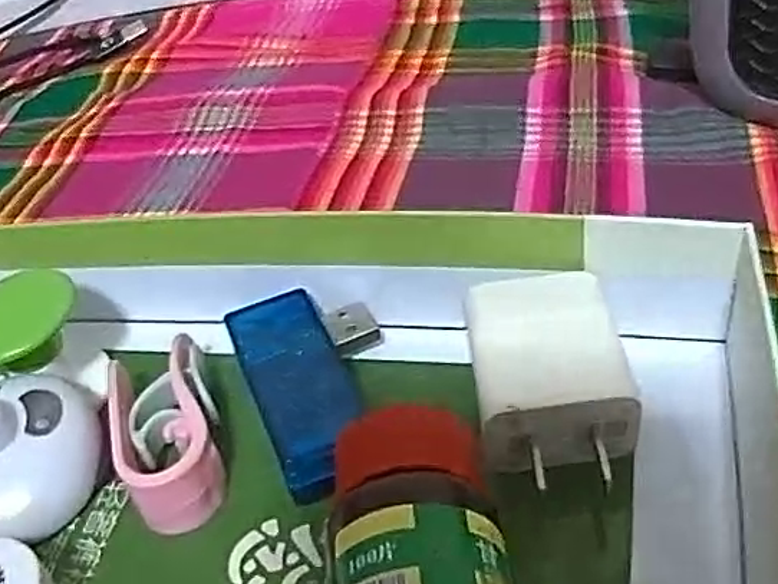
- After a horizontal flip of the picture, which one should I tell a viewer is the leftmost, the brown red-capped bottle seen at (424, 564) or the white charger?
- The white charger
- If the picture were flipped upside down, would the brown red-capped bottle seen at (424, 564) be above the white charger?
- Yes
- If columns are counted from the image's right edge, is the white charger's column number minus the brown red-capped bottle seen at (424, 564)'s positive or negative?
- Negative
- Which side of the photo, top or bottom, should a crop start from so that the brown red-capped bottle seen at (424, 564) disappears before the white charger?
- Bottom
